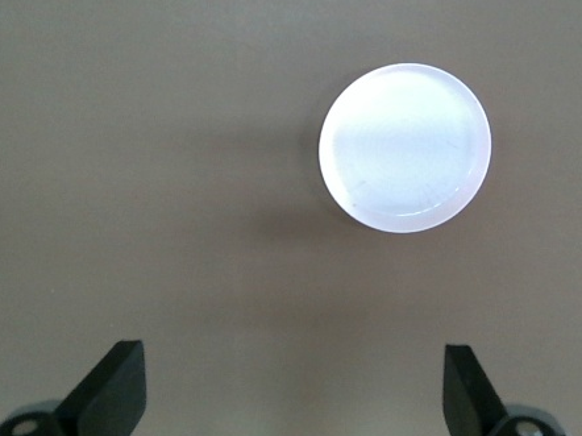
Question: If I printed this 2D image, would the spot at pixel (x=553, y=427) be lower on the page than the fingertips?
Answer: yes

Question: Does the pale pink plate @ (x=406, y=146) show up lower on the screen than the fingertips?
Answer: no

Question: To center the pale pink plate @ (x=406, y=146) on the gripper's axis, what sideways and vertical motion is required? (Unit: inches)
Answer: 3.7 to the right / 1.6 up

